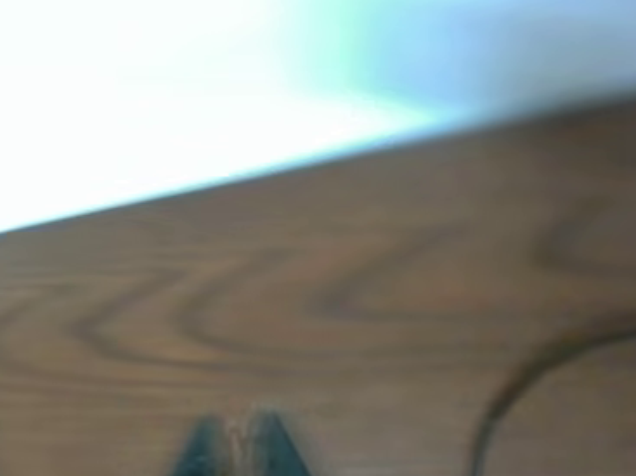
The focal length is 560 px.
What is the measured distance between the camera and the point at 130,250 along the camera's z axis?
0.43m

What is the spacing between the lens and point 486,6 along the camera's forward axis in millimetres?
273

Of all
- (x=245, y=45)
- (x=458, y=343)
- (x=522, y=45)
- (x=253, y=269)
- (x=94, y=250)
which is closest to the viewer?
(x=245, y=45)

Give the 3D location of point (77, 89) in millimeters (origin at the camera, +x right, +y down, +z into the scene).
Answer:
(-130, -81, 291)

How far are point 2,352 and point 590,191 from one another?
1.463ft

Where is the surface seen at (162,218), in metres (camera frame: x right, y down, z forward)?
(-0.122, -0.015, 0.427)

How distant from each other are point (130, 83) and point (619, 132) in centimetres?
28.0

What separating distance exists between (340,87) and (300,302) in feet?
0.47

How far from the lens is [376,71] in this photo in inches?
12.10

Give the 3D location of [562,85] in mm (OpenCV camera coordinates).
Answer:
(134, -85, 345)

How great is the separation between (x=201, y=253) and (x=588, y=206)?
0.25 m

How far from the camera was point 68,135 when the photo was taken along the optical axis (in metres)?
0.33

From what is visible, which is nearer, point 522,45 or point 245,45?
point 245,45

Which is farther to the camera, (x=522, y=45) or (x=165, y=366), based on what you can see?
(x=165, y=366)

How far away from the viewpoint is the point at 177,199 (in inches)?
16.78

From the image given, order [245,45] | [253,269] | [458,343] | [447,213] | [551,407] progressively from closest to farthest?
[245,45] < [551,407] < [458,343] < [447,213] < [253,269]

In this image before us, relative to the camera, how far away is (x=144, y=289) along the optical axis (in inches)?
16.35

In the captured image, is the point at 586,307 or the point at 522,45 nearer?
the point at 522,45

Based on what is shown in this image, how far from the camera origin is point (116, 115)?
0.32 m

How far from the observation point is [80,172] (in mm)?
374

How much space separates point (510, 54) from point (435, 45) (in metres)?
0.04

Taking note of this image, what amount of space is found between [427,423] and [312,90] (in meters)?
0.20

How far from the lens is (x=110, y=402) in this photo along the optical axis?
0.40 meters
